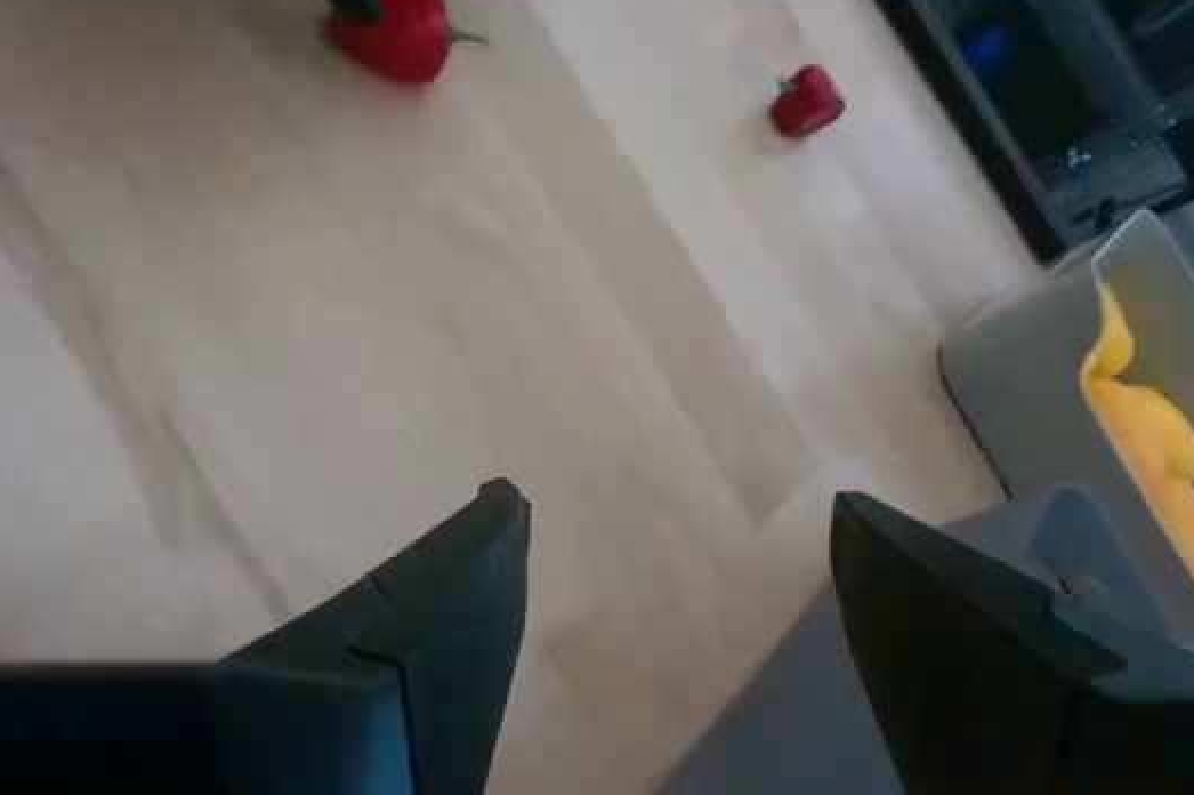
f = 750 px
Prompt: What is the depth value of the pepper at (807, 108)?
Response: ~0.351 m

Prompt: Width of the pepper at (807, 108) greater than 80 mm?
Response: no

